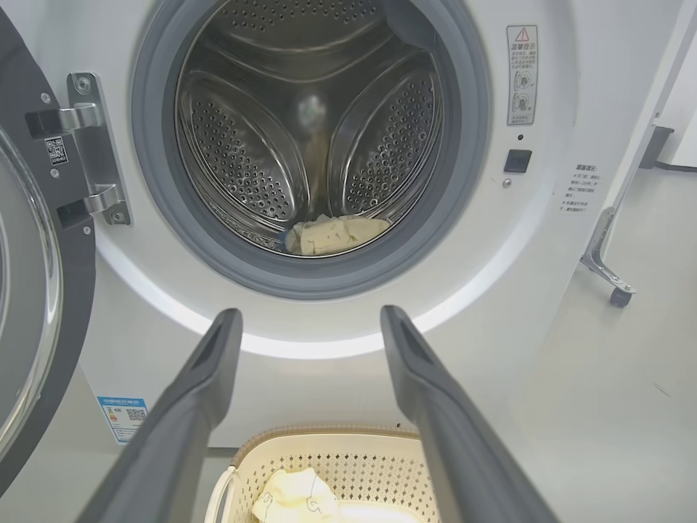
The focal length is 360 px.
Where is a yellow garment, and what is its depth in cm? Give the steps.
Location: (296, 500)
Edges: (260, 495), (334, 495)
Span in pixels = 334 − 260 = 74 px
Actual span ≈ 10.1 cm
Depth = focal length × actual span ÷ span in pixels = 360 × 10.1 ÷ 74 = 49.1 cm
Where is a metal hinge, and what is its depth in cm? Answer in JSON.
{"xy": [80, 120], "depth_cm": 32.3}
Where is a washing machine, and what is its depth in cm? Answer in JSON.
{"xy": [96, 146], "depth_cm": 35.1}
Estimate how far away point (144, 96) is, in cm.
33.7
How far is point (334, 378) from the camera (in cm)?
47.4
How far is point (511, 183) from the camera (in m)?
0.371
